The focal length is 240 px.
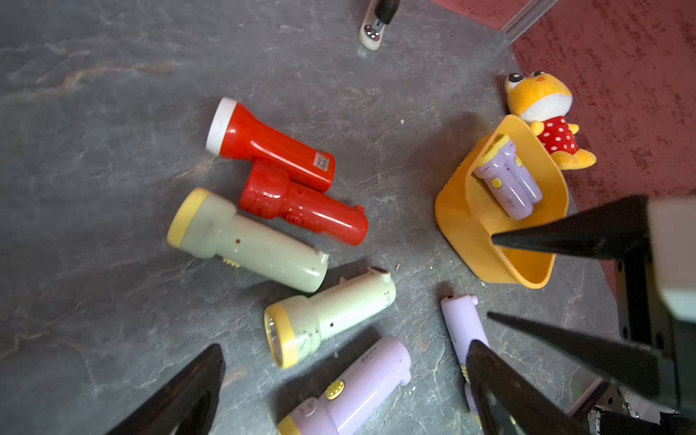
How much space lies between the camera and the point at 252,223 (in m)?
0.20

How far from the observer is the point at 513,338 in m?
0.34

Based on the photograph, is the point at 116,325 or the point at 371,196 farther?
the point at 371,196

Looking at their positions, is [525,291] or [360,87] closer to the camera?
[360,87]

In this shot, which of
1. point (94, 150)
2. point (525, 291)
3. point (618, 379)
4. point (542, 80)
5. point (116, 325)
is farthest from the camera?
point (542, 80)

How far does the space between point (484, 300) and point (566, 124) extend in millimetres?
380

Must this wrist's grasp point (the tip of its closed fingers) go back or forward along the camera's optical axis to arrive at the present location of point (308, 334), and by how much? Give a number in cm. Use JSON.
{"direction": "forward", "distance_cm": 8.7}

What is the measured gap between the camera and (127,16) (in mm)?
232

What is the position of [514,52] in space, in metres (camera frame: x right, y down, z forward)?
(0.467, -0.423, 0.676)

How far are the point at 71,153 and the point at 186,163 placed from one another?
0.243ft

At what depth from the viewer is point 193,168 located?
22.1cm

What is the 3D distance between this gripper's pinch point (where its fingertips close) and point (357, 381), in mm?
132

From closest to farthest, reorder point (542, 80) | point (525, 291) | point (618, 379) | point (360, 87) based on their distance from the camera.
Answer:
point (618, 379) < point (360, 87) < point (525, 291) < point (542, 80)

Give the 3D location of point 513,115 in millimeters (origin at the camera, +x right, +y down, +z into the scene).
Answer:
(264, -147, 383)

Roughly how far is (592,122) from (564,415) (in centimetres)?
75.0

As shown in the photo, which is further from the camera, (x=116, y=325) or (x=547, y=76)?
(x=547, y=76)

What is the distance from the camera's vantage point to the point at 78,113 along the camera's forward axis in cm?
19.4

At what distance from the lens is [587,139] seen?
0.56 meters

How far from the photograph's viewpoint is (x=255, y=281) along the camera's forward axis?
21.7cm

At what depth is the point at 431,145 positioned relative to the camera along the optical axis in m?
0.38

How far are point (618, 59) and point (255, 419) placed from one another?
0.85 metres

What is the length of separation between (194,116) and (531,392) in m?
0.29

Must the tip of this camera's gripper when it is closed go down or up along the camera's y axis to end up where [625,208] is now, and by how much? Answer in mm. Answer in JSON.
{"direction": "up", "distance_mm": 54}

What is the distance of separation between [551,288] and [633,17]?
1.777 ft

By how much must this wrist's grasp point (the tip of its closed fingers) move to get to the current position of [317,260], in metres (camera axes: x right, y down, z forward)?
(-0.024, -0.014, 0.116)

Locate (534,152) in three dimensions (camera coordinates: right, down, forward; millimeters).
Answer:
(316, -99, 408)

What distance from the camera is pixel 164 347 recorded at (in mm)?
179
